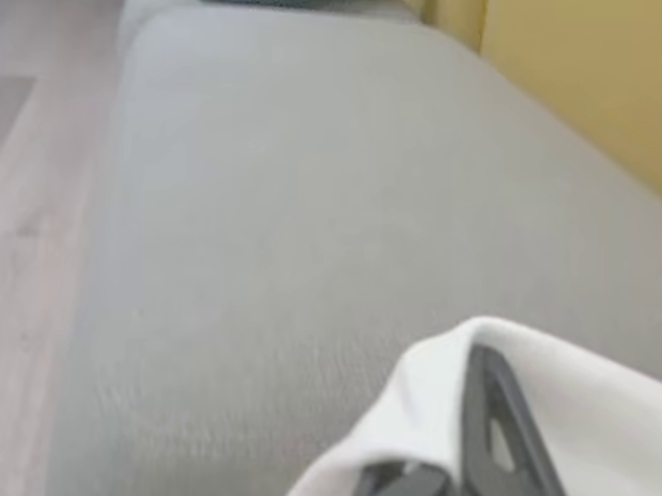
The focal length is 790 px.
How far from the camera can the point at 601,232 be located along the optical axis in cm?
65.1

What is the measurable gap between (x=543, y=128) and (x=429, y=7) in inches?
33.31

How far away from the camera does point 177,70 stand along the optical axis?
39.86 inches

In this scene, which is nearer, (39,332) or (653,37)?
(653,37)

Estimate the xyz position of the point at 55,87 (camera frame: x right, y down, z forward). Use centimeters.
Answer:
(-66.7, -39.1, 208.9)

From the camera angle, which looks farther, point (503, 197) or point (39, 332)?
point (39, 332)

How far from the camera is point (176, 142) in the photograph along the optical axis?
0.78m

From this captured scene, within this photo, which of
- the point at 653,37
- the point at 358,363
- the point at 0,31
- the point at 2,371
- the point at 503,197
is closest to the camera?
the point at 358,363

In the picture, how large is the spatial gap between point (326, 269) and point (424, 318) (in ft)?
0.27

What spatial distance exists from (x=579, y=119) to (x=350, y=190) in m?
0.53

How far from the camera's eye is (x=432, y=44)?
1.28 m

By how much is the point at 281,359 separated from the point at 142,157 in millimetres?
357

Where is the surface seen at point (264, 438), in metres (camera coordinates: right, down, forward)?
(-0.036, 0.107, 0.442)

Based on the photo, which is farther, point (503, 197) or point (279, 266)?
point (503, 197)

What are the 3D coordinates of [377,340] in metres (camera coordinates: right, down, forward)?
(0.030, 0.059, 0.495)

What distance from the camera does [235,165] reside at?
721 millimetres

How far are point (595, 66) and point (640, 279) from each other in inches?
20.90

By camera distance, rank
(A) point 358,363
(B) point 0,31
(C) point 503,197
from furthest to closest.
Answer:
(B) point 0,31 → (C) point 503,197 → (A) point 358,363

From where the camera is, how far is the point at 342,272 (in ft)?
1.81

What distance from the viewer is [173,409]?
1.492 feet

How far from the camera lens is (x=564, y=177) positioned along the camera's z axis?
768 millimetres

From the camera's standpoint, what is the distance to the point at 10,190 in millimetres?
1517

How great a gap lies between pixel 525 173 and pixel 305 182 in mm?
225
